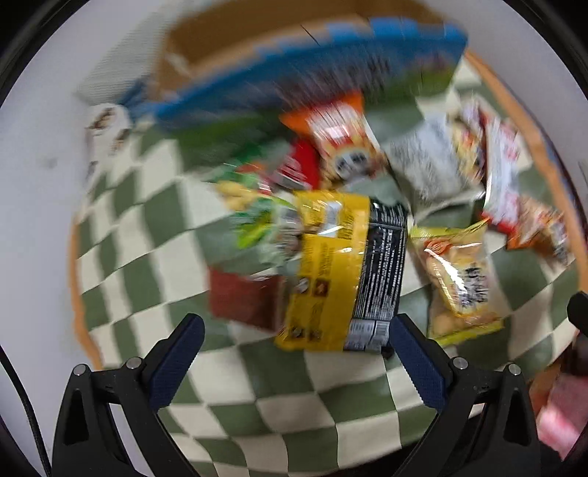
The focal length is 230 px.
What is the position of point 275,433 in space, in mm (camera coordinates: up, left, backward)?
(-222, 26, -203)

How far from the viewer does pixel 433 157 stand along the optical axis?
157 millimetres

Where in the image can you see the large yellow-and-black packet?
(341, 272)

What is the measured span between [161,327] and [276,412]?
0.585 ft

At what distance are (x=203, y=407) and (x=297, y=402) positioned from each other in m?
0.133

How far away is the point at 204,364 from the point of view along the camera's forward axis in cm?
22.7

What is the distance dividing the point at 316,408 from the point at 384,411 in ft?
0.241

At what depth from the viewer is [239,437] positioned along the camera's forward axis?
0.212 m

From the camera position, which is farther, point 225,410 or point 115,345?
point 115,345

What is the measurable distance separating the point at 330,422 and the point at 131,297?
309mm

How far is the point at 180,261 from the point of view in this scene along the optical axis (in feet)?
0.785

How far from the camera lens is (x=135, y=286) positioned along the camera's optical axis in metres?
0.257

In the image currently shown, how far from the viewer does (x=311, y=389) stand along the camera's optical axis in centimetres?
19.9

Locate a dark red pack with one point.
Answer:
(242, 299)

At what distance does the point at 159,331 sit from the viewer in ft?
0.792

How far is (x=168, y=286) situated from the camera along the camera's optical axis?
24.1 cm

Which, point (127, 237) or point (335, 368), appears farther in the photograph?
point (127, 237)

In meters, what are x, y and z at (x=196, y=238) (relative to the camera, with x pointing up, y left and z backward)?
(0.012, 0.113, -0.236)
